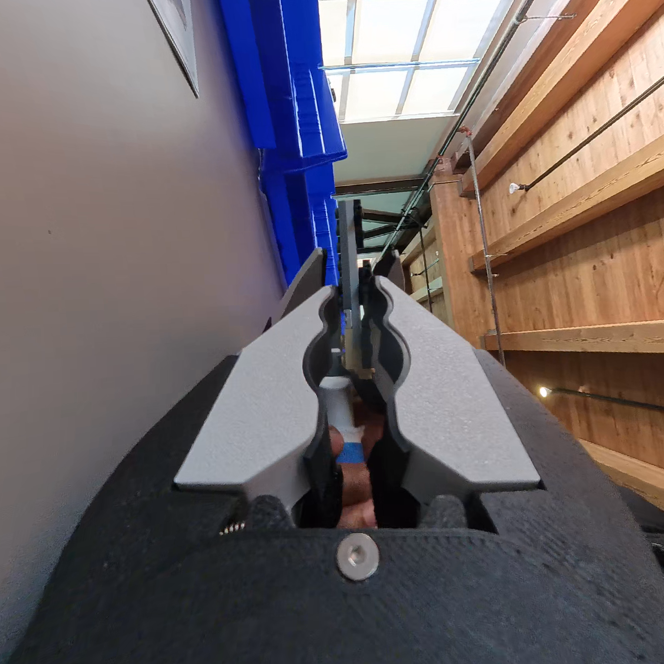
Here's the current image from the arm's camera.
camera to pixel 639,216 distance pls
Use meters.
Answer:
That's 2.654 meters.
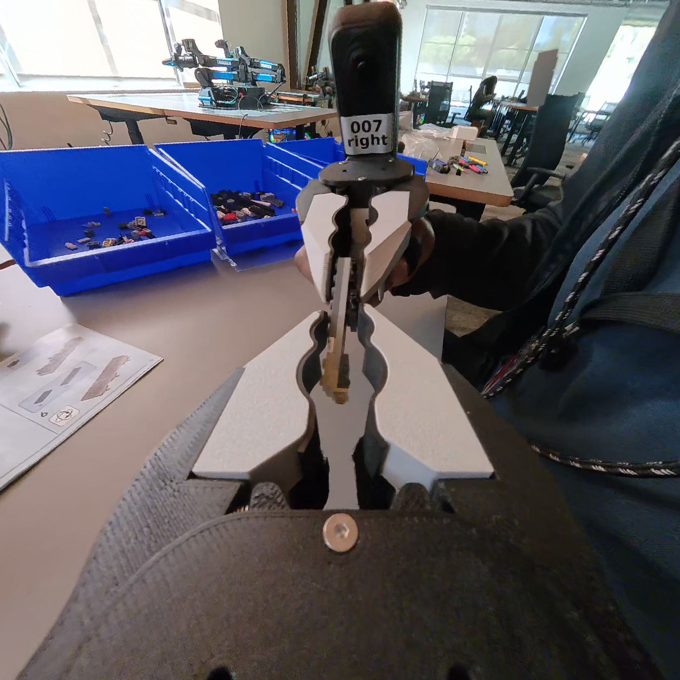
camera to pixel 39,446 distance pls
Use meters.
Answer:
That's 0.220 meters.
